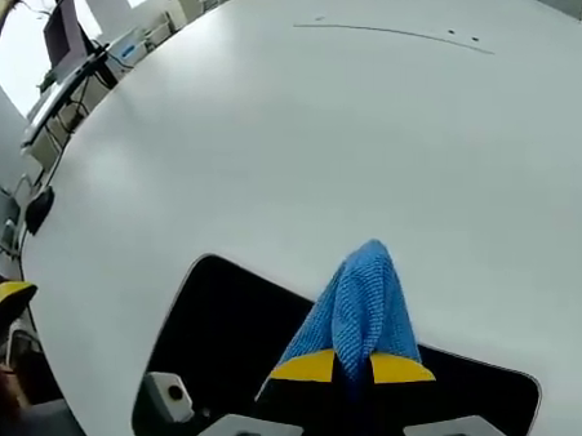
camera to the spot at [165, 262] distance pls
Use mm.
189 mm.
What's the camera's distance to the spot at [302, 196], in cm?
18.1 cm.
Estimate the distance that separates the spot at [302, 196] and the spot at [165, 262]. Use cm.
11.4 cm.
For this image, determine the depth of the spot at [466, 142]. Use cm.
16.8 cm.
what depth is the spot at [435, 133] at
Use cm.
17.9 cm.
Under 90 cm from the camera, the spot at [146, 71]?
Yes.
